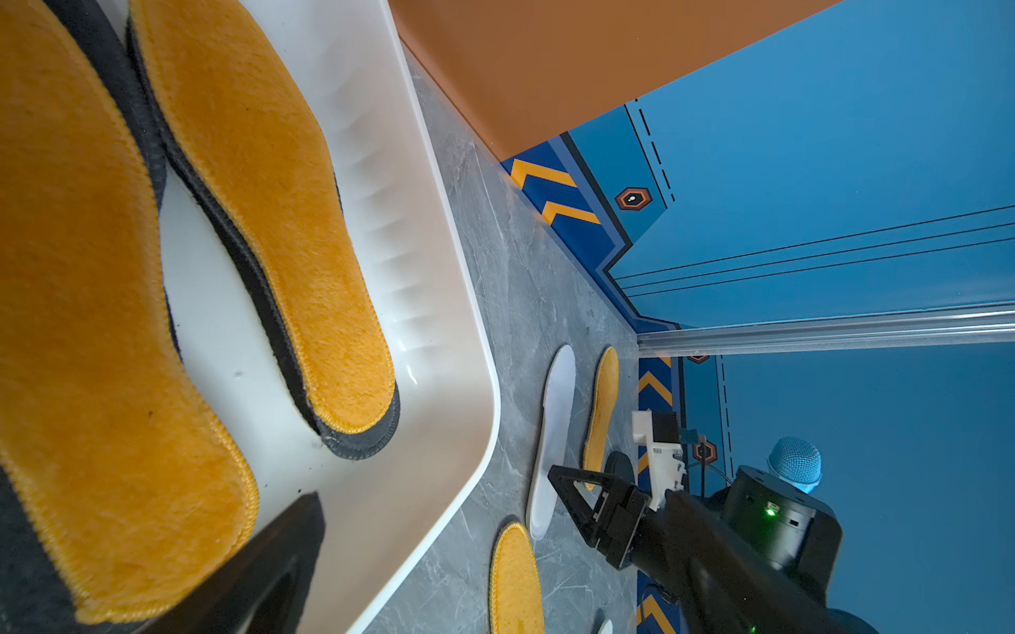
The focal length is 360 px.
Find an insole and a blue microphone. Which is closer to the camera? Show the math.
Insole: pixel (241, 130), depth: about 17.8 cm
Blue microphone: pixel (794, 458), depth: about 40.4 cm
Compare the depths: 17.8 < 40.4
Closer to the camera: insole
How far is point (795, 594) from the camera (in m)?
0.07
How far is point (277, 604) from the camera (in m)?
0.08
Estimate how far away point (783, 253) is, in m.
0.52
